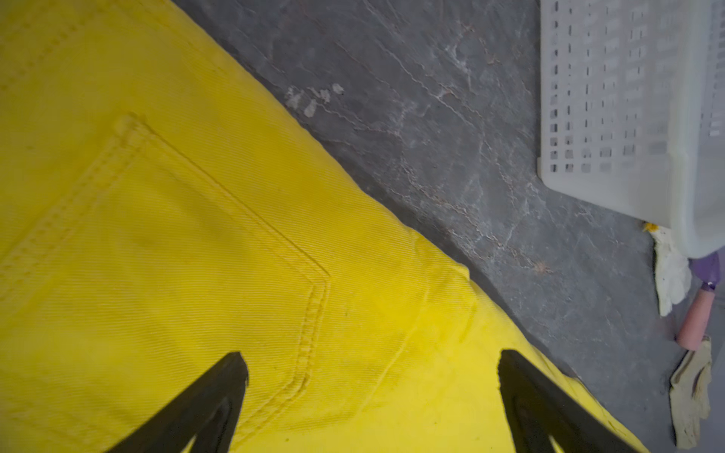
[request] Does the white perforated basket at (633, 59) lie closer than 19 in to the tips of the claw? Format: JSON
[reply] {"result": true}
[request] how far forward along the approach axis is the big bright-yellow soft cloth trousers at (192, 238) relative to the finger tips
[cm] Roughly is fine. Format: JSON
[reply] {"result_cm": 5}
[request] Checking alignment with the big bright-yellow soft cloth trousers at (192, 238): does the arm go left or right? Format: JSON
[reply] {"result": "left"}
